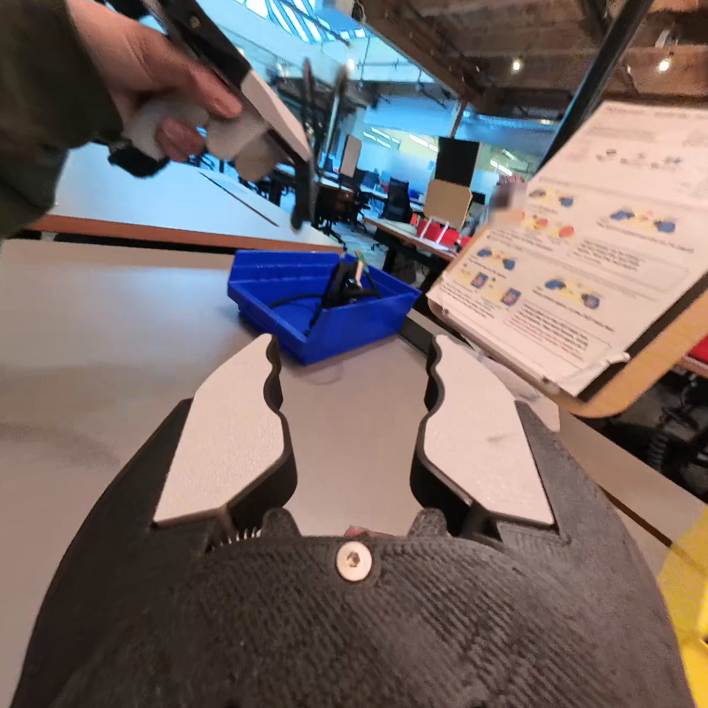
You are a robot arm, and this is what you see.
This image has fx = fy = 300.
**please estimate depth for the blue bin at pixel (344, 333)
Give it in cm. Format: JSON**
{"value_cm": 46.8}

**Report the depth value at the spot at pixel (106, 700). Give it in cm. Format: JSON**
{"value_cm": 3.7}

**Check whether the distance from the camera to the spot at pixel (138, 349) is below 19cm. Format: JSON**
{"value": false}

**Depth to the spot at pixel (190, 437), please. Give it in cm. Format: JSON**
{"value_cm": 7.7}

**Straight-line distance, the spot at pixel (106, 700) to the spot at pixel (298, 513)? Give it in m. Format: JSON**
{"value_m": 0.248}

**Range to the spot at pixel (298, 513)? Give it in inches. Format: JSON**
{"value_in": 10.4}

